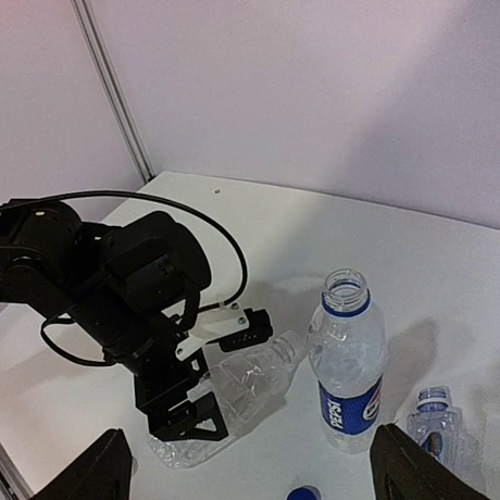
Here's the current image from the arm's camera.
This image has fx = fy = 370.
Input: Panning which way, left or right, would be sensible if you want the bottle at pixel x=347, y=341 centred in the shot?
Output: Right
Input: If the camera were rotated 180 degrees about its viewing axis, would the bottle at pixel x=347, y=341 appear to the left of the gripper?
Output: Yes
